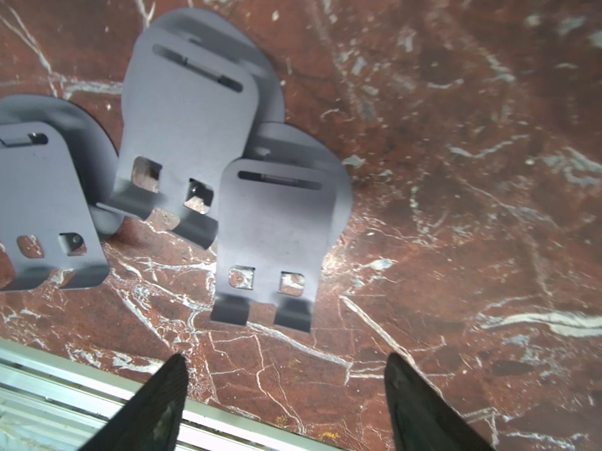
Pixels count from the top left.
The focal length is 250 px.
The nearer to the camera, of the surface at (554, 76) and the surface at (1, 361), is the surface at (554, 76).
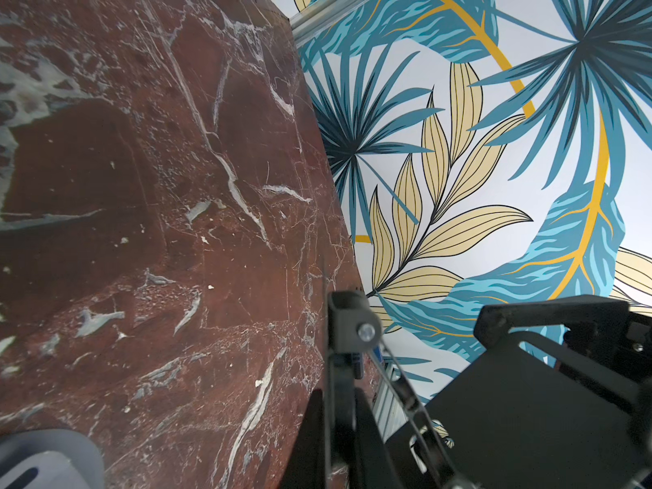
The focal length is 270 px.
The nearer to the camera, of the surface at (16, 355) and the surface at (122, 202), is the surface at (16, 355).
